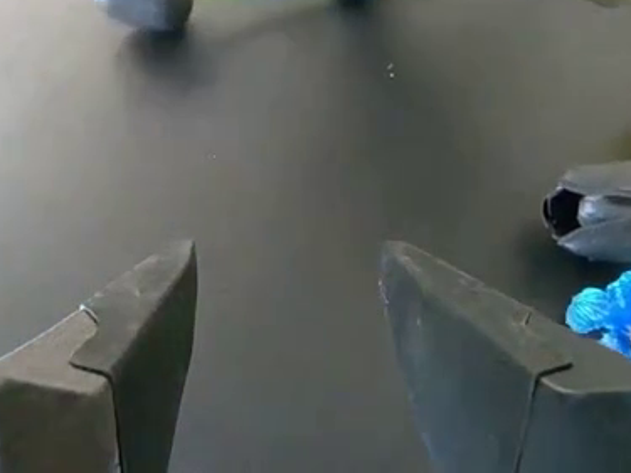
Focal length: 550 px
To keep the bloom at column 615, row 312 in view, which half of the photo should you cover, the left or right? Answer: Left
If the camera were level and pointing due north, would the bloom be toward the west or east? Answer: East
